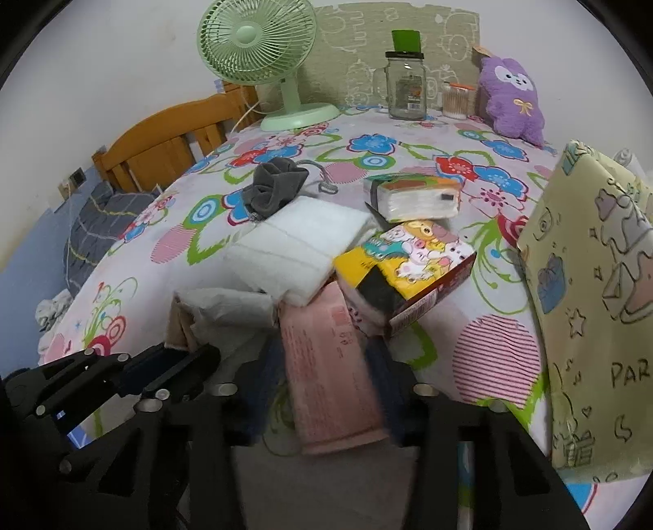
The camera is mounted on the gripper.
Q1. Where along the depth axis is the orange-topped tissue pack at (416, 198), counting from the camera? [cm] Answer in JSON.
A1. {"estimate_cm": 14.3}

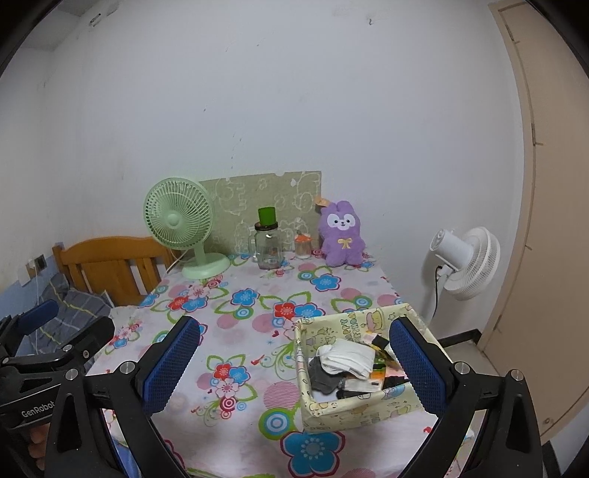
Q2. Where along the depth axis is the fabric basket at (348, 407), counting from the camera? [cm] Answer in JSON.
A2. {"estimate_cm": 18.7}

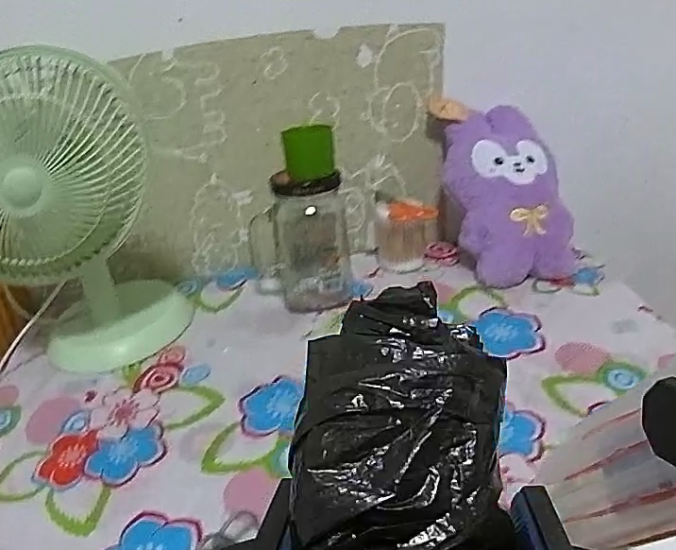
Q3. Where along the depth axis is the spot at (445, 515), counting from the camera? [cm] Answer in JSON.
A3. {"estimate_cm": 8.9}

